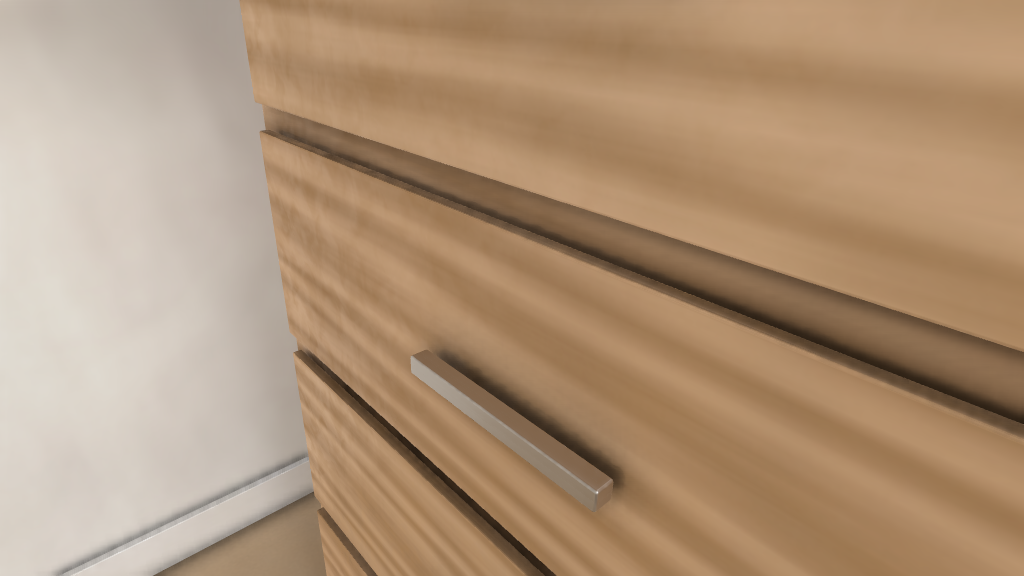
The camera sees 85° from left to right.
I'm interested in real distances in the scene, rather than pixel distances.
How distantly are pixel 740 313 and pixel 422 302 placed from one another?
0.815 ft

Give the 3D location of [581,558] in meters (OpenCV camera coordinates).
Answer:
(0.046, 0.181, 0.375)

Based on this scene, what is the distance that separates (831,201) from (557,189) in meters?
0.135

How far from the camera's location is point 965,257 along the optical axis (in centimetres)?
18.0

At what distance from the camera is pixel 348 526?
28.80 inches

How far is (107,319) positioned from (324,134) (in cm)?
59.7

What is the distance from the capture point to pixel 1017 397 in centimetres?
19.4

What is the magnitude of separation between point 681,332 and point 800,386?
2.20 inches

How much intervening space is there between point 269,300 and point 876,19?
103.1 centimetres

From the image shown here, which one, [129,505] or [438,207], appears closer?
[438,207]

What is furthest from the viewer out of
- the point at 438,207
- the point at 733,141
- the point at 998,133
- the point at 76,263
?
the point at 76,263

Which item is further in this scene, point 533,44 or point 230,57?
point 230,57

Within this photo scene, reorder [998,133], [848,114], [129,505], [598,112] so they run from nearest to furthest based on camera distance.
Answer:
[998,133] < [848,114] < [598,112] < [129,505]

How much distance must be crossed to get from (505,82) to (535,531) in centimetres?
30.7

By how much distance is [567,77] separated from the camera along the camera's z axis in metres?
0.276

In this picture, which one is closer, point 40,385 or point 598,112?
point 598,112

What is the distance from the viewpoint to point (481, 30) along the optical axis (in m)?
0.310

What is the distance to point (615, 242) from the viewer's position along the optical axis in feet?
0.999

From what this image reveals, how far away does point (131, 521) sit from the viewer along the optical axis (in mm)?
1000

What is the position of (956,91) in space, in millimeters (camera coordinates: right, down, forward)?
(135, -60, 170)

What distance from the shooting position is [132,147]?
2.660 ft

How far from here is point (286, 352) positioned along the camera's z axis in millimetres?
1098

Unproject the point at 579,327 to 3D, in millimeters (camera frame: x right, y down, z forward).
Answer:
(38, 22, 317)
